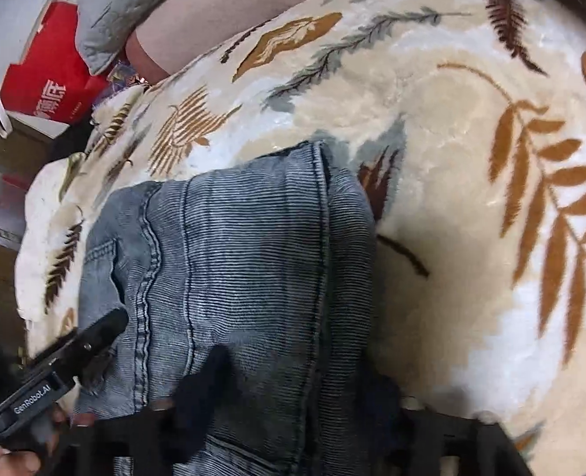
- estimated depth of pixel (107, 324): 12.9 cm.
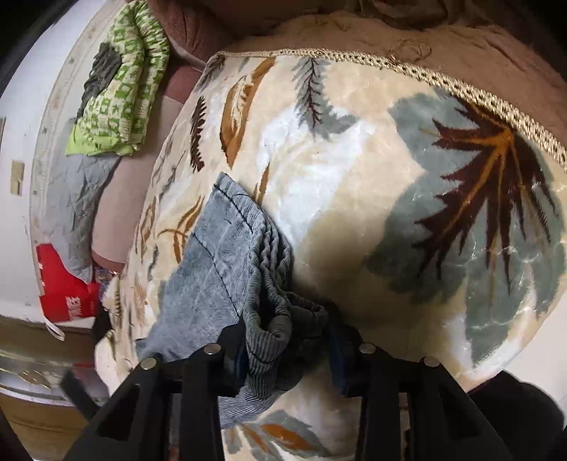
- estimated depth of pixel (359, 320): 10.4 cm.
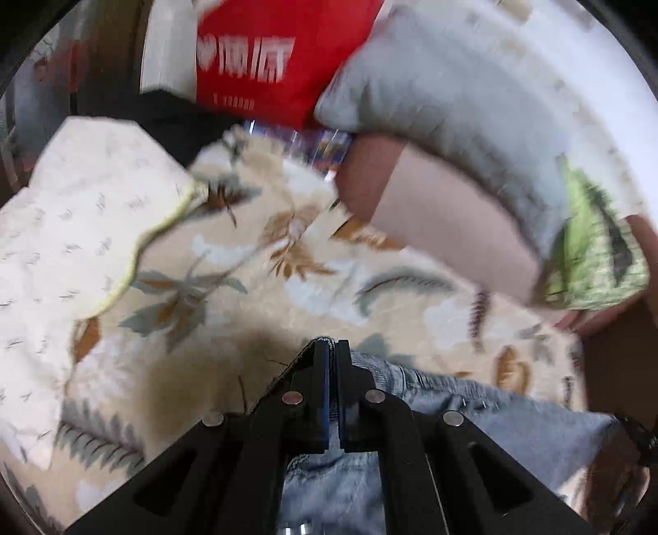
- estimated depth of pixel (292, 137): 41.5 cm.
